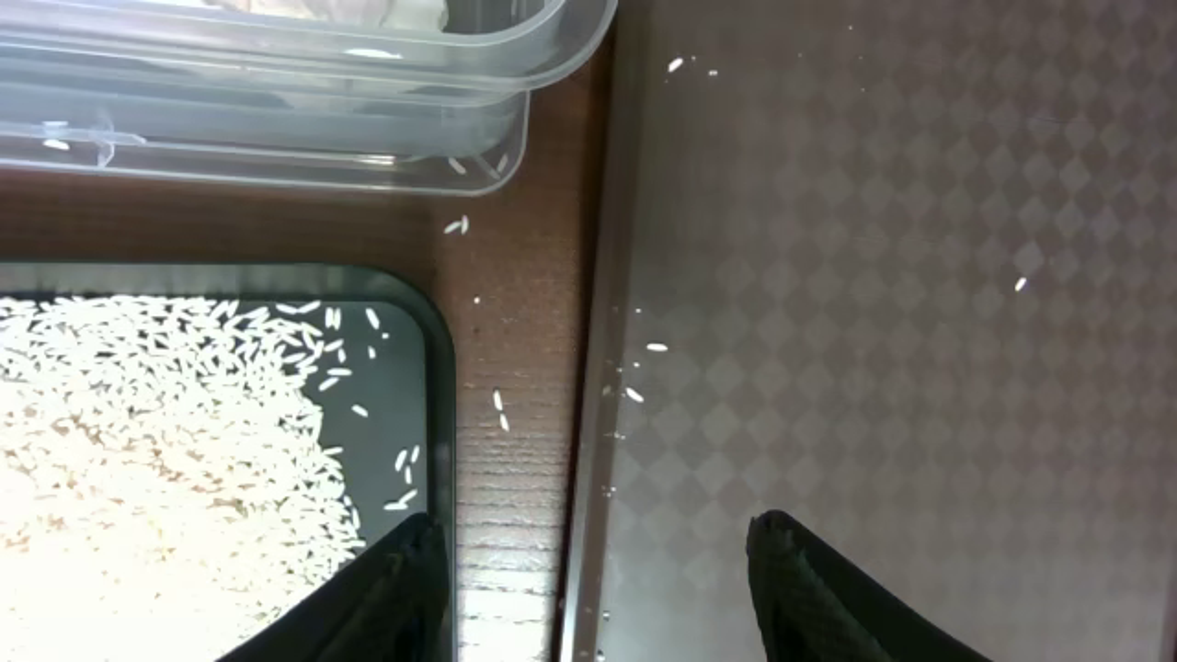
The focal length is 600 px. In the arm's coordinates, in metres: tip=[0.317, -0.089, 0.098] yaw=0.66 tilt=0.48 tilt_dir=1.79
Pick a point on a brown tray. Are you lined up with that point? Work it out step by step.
Brown tray: pixel (883, 276)
Spot straight below the gripper: (520, 424)
Offset right in the picture ≈ 0.136 m
Offset up in the picture ≈ 0.053 m
Picture right, in the arm's axes = (cos(yaw), sin(yaw)) = (cos(0.66), sin(0.66)) = (0.790, 0.613)
Picture up, in the arm's axes = (-sin(yaw), cos(yaw)) = (-0.613, 0.790)
Move = offset right × picture right + offset up × picture up = 0.136 × (0.790, 0.613) + 0.053 × (-0.613, 0.790) = (0.075, 0.125) m
New position = tip + move = (0.317, -0.089) + (0.075, 0.125) = (0.392, 0.036) m
Distance to move = √(0.075² + 0.125²) = 0.146 m
Lined up (within 0.02 m)? 0.146 ≥ 0.02, so no
